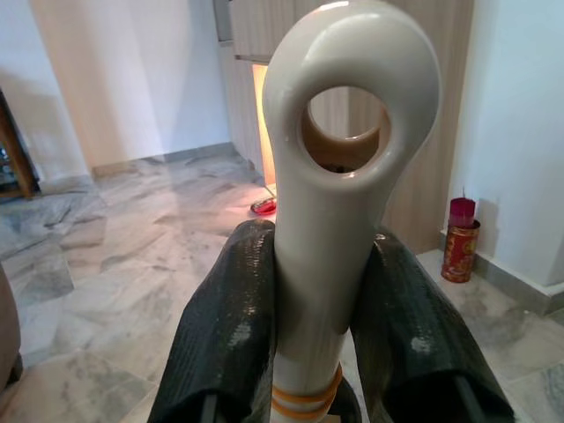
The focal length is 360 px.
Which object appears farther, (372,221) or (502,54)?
(502,54)

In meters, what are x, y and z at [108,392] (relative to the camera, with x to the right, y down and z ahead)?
(-0.476, 0.492, 0.961)

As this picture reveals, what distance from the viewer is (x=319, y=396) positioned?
3.94 inches

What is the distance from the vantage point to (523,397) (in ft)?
2.88

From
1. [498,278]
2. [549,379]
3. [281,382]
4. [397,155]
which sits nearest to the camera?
[397,155]

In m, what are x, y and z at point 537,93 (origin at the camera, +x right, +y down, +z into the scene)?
(0.675, -0.311, 0.961)

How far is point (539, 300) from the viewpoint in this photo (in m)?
1.06

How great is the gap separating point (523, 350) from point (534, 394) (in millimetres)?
121

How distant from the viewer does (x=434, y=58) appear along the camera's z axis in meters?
0.07

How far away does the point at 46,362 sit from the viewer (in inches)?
41.73

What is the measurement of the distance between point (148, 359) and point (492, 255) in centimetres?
114.4

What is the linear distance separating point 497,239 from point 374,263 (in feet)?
4.23

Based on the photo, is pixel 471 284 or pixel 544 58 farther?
pixel 471 284

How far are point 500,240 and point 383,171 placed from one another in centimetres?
130.3

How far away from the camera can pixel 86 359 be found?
1059 mm

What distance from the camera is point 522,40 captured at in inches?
38.14

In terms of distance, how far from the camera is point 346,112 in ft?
3.51

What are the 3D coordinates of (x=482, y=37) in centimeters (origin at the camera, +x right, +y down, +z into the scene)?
(59.0, -51.7, 107.3)

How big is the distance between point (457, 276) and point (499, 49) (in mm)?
714

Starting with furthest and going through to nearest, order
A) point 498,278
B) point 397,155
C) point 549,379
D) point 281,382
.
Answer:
point 498,278 > point 549,379 > point 281,382 > point 397,155

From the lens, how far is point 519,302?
1126mm

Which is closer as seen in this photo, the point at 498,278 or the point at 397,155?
the point at 397,155

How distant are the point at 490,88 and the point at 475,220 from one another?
0.41 metres
